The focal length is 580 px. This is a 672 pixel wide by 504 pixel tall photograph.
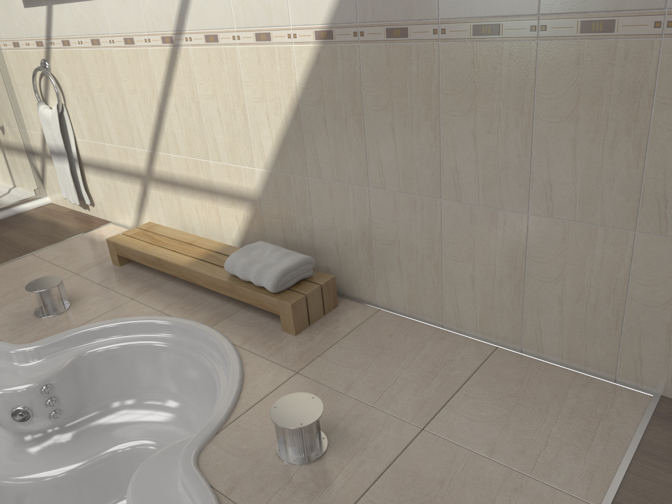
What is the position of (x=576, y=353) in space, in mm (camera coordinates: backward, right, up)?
(-1855, 767, -323)

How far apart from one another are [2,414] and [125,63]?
5.50 feet

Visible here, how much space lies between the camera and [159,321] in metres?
2.36

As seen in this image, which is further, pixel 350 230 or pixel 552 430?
pixel 350 230

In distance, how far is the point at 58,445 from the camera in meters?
2.32

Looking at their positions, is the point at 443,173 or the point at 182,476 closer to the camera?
the point at 182,476

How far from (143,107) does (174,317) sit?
114 cm

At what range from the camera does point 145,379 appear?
7.96 feet

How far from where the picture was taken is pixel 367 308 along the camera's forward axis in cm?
234

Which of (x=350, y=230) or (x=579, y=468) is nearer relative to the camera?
(x=579, y=468)

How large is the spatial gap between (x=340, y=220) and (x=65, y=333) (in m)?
1.19

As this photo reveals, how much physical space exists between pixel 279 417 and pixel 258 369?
17.9 inches

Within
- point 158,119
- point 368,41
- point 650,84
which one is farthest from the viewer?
point 158,119

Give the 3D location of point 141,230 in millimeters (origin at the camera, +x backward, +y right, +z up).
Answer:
(-2987, -999, 113)

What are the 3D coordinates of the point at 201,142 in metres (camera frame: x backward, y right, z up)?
(-2.68, -0.62, 0.51)

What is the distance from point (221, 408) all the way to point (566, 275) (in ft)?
3.75

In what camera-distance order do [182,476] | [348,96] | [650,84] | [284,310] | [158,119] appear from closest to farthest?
[650,84] → [182,476] → [348,96] → [284,310] → [158,119]

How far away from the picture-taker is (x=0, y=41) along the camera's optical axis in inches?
141

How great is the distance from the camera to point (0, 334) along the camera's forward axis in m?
2.41

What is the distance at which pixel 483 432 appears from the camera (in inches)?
65.1

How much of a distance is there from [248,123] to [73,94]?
1425 mm

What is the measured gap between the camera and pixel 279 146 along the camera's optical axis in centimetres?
236

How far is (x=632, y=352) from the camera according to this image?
1734mm
